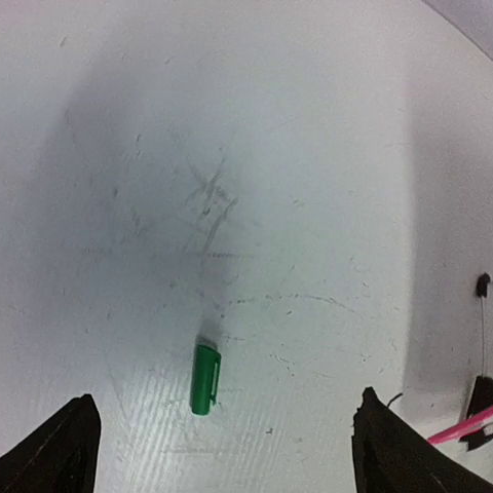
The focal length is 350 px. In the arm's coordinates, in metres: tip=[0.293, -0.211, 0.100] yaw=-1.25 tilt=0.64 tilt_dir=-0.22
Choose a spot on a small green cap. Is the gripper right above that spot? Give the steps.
Small green cap: at (206, 358)
Where the gripper would land: (164, 346)
Error right in the picture ≈ 0.025 m
Error up in the picture ≈ -0.008 m
Picture right, in the arm's axes = (cos(yaw), sin(yaw)) = (cos(-1.25), sin(-1.25)) = (0.315, -0.949)
Picture up, in the arm's axes = (-sin(yaw), cos(yaw)) = (0.949, 0.315)
Move = error right × picture right + error up × picture up = 0.025 × (0.315, -0.949) + (-0.008) × (0.949, 0.315) = (0.000, -0.026) m
Goal = tip + move = (0.293, -0.211) + (0.000, -0.026) = (0.293, -0.237) m
Length of the move = √(0.000² + (-0.026)²) = 0.026 m
Lined up (within 0.02 m)? 0.026 ≥ 0.02, so no
